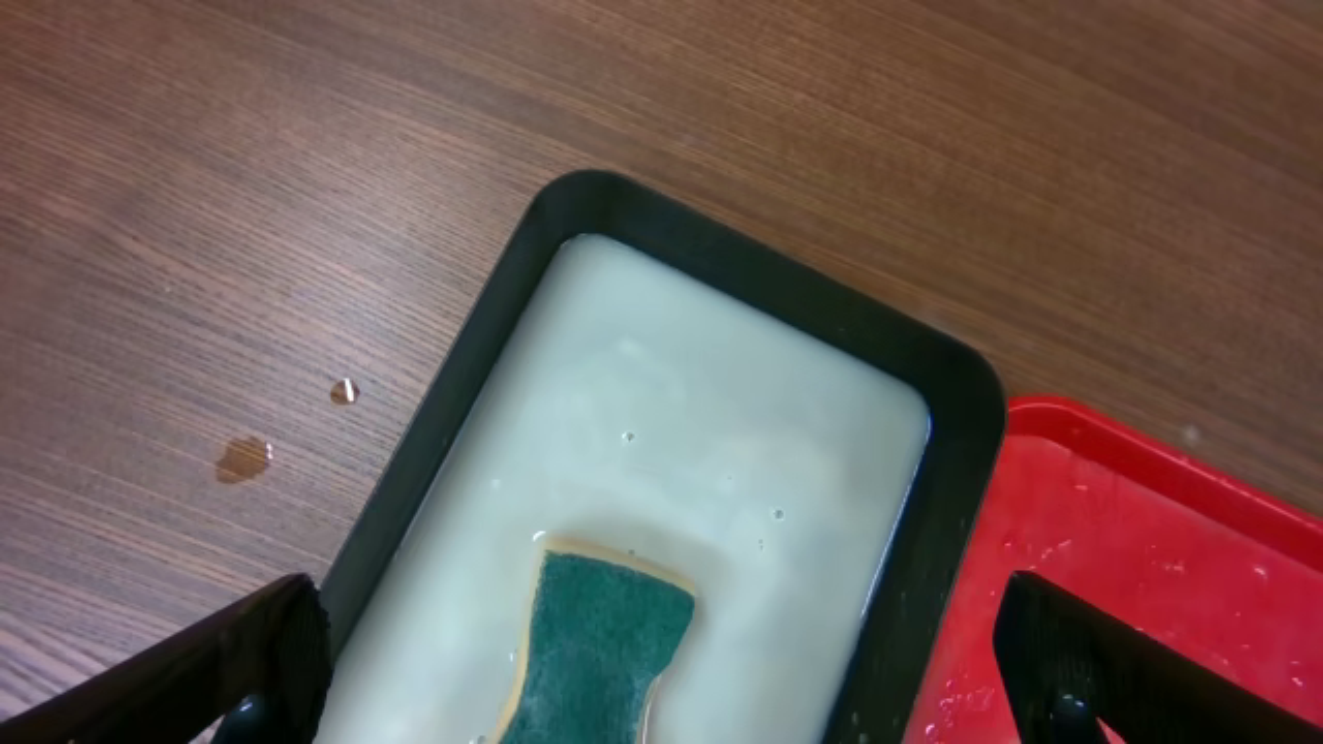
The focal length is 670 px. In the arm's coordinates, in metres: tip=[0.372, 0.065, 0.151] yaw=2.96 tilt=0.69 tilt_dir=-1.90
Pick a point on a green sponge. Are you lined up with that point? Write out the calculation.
Green sponge: at (612, 606)
Spot straight below the gripper: (608, 558)
Offset right in the picture ≈ 0.002 m
Offset up in the picture ≈ -0.017 m
Picture right, in the arm's axes = (cos(yaw), sin(yaw)) = (cos(2.96), sin(2.96)) = (-0.984, 0.181)
Picture up, in the arm's axes = (-sin(yaw), cos(yaw)) = (-0.181, -0.984)
Move = offset right * picture right + offset up * picture up = 0.002 * (-0.984, 0.181) + (-0.017) * (-0.181, -0.984) = (0.001, 0.017) m
Target = tip + move = (0.372, 0.065) + (0.001, 0.017) = (0.373, 0.082) m
Distance to move = sqrt(0.001^2 + 0.017^2) = 0.017 m
Lined up (within 0.02 m)? 0.017 < 0.02, so yes
